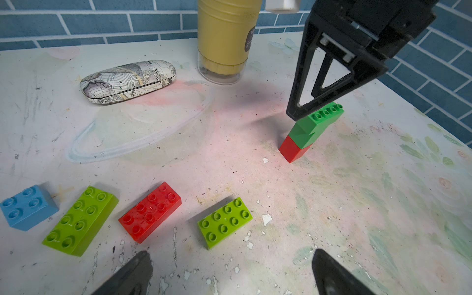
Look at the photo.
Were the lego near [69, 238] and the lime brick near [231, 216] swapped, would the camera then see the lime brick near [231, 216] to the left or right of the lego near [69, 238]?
left
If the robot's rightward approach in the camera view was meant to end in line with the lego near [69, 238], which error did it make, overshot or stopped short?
overshot
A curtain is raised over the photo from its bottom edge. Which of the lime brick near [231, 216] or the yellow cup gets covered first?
the lime brick
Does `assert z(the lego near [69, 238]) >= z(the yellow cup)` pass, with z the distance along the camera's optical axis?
no
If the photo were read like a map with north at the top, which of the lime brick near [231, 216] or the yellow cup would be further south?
the lime brick
